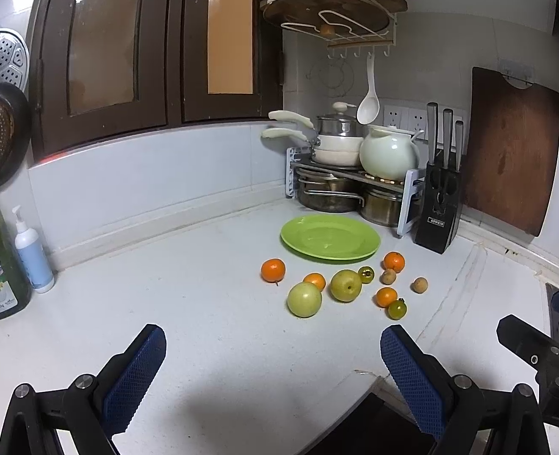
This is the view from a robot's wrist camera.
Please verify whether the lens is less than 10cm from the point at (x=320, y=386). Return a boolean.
false
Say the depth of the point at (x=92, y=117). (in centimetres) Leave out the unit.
46.8
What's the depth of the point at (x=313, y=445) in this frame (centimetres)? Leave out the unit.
19.2
